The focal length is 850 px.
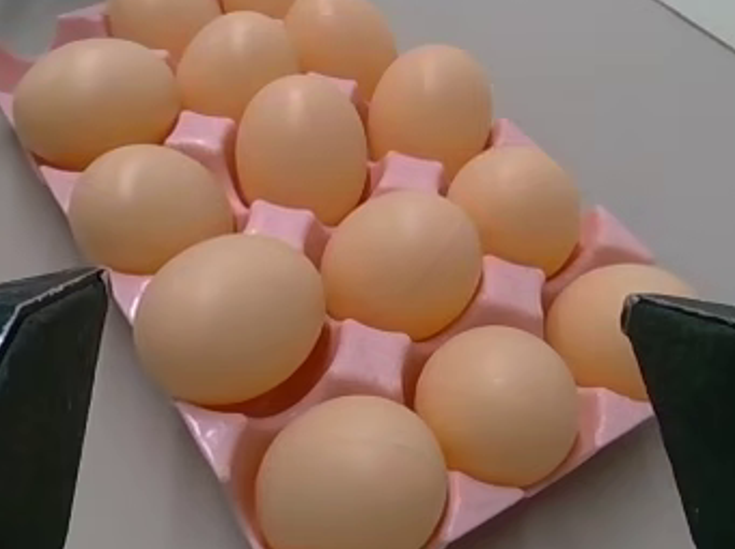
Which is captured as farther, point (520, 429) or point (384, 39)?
point (384, 39)

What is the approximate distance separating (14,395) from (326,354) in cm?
14.8

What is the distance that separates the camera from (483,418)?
19.6 centimetres

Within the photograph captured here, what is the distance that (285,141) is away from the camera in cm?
24.5

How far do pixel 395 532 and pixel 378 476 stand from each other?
1.2 centimetres

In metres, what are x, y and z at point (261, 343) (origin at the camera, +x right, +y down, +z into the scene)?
(-0.025, 0.016, 0.197)

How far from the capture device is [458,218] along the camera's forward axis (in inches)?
9.00

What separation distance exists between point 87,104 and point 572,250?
15.1 cm

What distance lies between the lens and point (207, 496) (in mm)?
221

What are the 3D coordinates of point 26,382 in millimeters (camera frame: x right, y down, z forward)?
(-29, 9, 72)

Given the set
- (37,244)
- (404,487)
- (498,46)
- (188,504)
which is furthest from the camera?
(498,46)

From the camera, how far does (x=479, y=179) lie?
24.5cm

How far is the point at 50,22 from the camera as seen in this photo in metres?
0.35

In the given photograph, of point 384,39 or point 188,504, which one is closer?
point 188,504

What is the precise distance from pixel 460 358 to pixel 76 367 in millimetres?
128

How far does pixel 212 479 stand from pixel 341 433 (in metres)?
0.06

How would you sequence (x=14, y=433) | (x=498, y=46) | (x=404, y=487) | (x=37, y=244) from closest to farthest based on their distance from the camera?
1. (x=14, y=433)
2. (x=404, y=487)
3. (x=37, y=244)
4. (x=498, y=46)

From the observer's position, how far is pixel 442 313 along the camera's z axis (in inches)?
8.79

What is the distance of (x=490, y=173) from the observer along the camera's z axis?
0.24 meters

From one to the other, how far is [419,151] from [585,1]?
18.7 cm

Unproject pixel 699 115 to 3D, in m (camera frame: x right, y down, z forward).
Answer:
(0.134, -0.065, 0.350)

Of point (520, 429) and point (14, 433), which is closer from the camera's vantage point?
point (14, 433)

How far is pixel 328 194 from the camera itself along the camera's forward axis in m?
0.25
